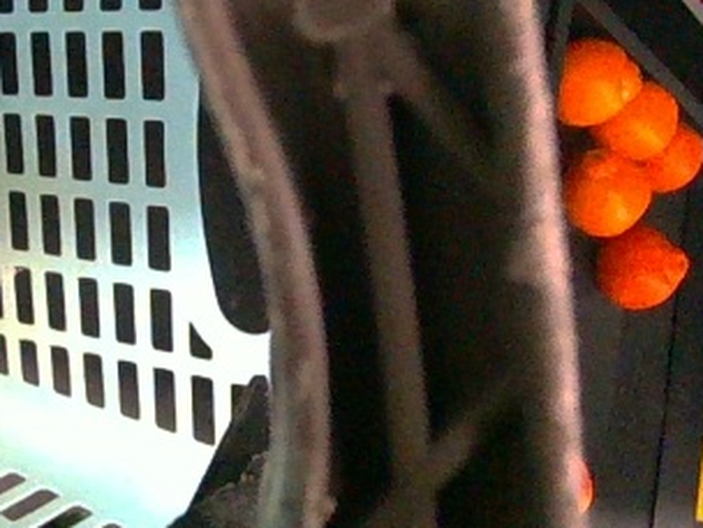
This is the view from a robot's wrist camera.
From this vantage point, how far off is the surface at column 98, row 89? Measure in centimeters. The camera is 28.0 cm from the surface at column 98, row 89.
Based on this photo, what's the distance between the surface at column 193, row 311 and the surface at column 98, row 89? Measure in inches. Somewhere around 3.0 in.
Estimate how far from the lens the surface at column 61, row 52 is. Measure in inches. 11.2 in.
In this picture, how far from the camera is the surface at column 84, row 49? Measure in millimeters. 279 mm from the camera.
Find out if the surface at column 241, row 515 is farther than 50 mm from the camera yes
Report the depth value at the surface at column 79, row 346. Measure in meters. Looks like 0.309 m.
